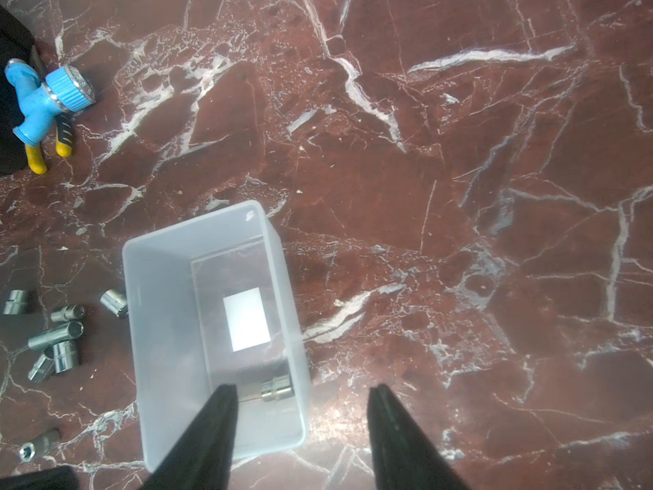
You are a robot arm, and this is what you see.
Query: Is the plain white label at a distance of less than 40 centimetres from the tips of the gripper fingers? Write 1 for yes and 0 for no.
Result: 1
